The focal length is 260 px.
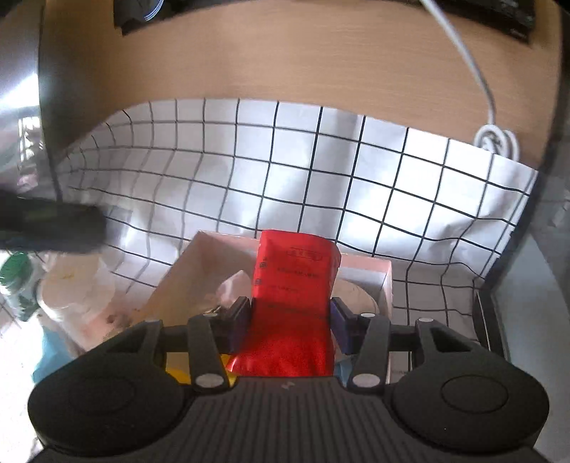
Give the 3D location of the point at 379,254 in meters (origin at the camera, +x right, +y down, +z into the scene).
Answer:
(0.102, 0.018, 0.276)

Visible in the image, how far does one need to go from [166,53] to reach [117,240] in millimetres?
264

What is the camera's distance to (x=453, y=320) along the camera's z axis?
238mm

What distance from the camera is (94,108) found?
30.5 cm

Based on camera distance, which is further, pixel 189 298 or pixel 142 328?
pixel 189 298

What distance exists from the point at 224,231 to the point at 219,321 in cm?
21.9

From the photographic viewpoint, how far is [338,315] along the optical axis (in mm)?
108

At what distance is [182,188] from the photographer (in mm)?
306

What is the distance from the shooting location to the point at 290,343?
11.4cm

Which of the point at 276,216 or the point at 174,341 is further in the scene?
the point at 276,216

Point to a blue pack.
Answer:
[46, 353]

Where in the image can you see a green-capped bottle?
(16, 270)

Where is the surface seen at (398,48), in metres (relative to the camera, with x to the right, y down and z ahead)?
(0.103, -0.174, 0.178)

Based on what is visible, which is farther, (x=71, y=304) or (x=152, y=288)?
(x=152, y=288)

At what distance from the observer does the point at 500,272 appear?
204 mm

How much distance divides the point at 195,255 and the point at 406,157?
23.0cm

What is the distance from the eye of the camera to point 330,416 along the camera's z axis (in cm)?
4.4

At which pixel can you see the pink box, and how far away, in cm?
(185, 270), 24.0 cm

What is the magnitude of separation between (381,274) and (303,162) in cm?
13.6

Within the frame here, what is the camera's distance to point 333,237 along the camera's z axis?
11.52 inches

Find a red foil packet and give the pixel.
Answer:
[294, 284]
